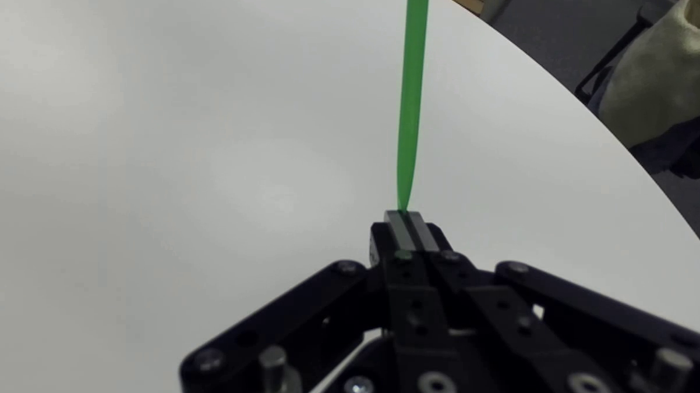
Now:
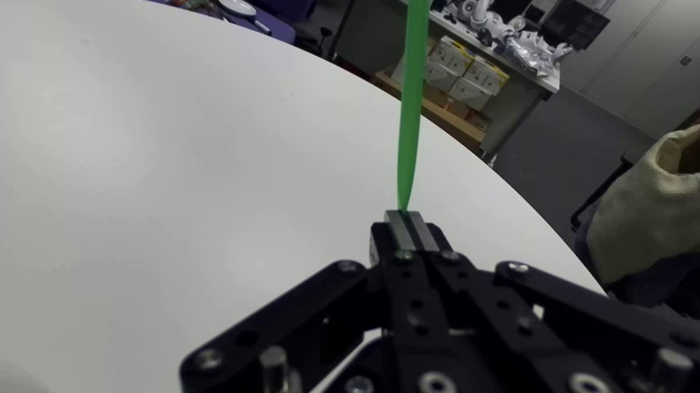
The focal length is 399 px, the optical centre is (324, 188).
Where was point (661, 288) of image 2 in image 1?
[669, 154]
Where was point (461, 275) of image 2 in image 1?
on the gripper
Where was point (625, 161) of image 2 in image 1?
[641, 18]
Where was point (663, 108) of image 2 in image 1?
out of view
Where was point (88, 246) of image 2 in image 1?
[60, 223]
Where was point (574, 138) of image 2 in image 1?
out of view
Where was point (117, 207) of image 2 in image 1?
[87, 162]
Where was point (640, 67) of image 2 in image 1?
out of view
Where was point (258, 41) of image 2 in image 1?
out of view
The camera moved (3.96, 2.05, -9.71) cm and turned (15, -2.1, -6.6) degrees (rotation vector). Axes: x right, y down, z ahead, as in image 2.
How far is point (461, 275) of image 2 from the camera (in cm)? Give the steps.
In image 1: it moves with the camera, so can't triangulate
Depth ≈ 11.9 cm
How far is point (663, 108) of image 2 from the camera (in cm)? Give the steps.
In image 1: out of view, so can't triangulate
Depth ≈ 534.9 cm
